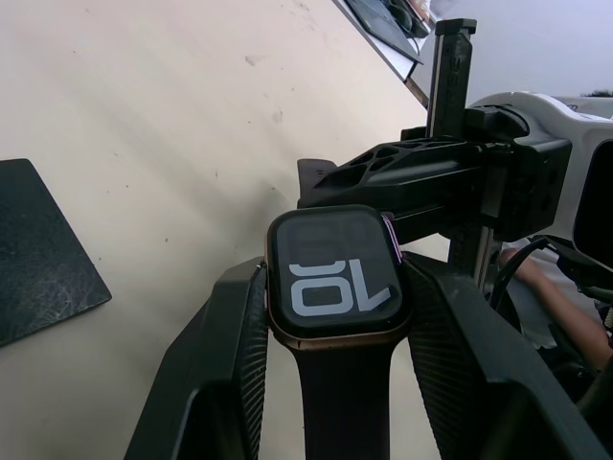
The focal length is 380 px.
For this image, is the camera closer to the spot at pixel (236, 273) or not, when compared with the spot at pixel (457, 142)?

yes

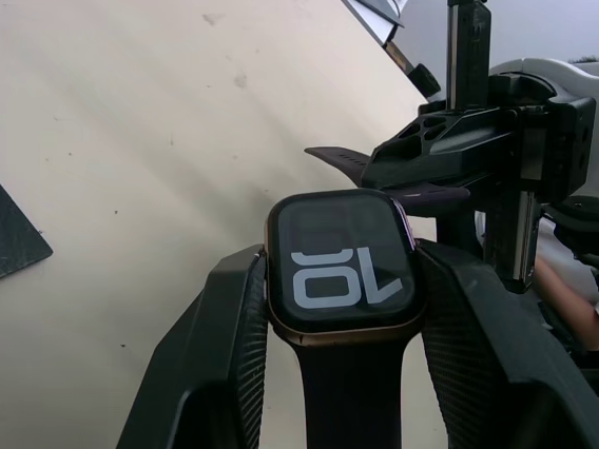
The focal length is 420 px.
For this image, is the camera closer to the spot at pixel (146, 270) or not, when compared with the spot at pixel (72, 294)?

no

